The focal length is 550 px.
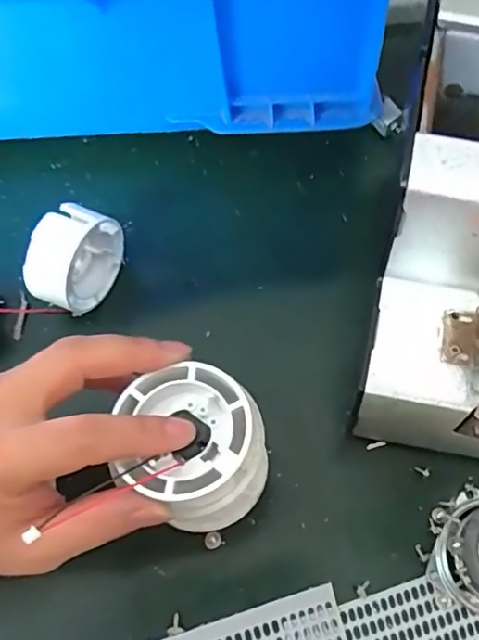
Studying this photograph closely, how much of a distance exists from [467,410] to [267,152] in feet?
0.750

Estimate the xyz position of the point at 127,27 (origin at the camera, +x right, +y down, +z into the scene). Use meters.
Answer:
(-0.051, -0.141, 0.286)

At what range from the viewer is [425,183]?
0.188 m

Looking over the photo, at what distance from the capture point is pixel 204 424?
22.6cm

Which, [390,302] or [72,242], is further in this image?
[72,242]

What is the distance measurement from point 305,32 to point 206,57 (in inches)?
2.17

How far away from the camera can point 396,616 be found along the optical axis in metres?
0.253

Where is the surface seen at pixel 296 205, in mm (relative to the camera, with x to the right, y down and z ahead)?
(39, -75, 365)

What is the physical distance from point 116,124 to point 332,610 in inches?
11.68

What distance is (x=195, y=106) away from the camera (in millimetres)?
340

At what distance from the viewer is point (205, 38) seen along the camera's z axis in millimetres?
292

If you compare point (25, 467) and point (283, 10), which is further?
point (283, 10)

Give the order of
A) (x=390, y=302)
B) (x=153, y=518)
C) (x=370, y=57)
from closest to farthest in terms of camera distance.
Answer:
(x=153, y=518) → (x=390, y=302) → (x=370, y=57)

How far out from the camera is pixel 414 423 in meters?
0.248

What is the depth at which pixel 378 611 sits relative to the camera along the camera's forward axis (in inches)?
10.03

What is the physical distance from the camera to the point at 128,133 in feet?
1.174

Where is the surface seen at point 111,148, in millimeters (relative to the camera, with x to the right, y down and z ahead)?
(-77, -107, 369)

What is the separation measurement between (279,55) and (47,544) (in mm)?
254

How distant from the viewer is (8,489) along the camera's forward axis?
0.674 ft

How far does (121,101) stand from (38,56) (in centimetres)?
4.5

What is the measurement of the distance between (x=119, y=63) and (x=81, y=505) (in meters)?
0.226

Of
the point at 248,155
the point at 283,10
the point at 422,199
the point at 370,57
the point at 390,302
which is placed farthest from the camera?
the point at 248,155

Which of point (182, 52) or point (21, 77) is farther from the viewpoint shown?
point (21, 77)
